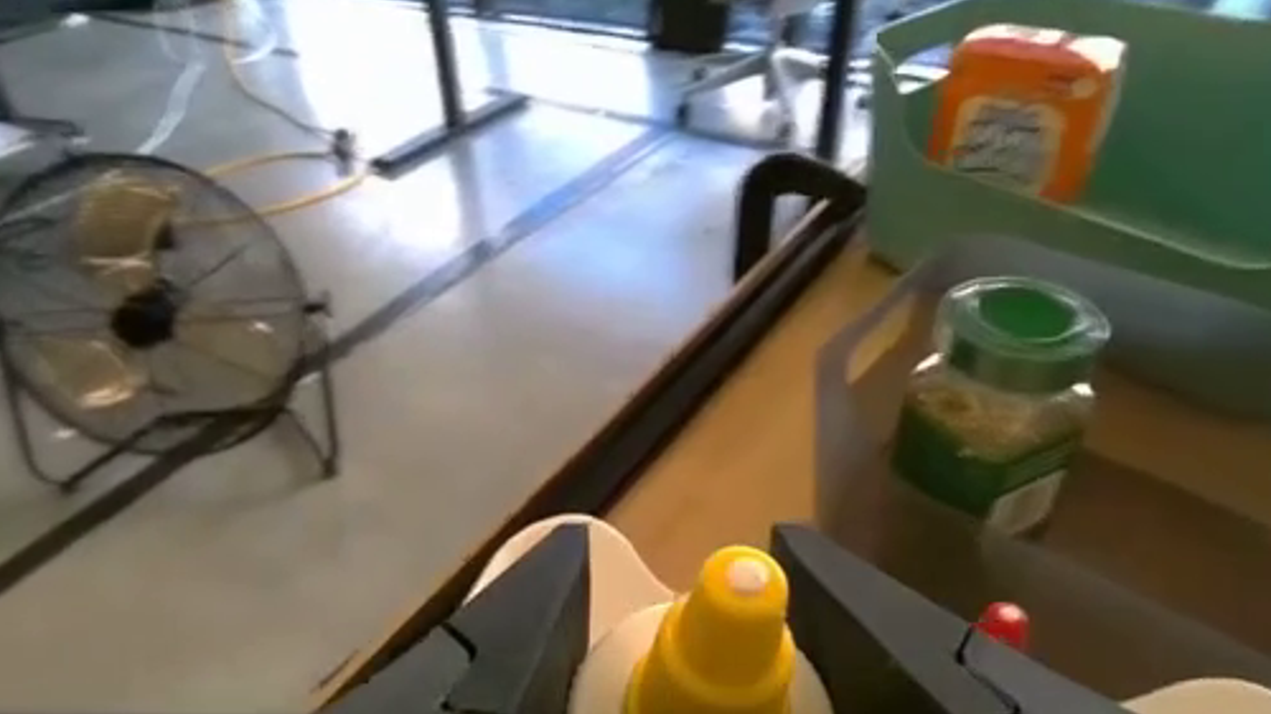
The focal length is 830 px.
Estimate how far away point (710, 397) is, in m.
0.393
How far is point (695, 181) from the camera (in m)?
2.576
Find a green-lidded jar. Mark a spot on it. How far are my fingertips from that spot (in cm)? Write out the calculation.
Where the fingertips would meet: pixel (676, 561), depth ~ 11.0 cm
Green-lidded jar: pixel (995, 410), depth ~ 24.6 cm
Ahead = object depth - fingertip depth = 24.6 - 11.0 = 13.6 cm
Right of the fingertips ~ 10.9 cm
Down from the fingertips ~ -2.1 cm
Total distance = sqrt(ahead**2 + right**2 + down**2) = sqrt(13.6**2 + 10.9**2 + (-2.1)**2) = 17.6 cm
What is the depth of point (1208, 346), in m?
0.327
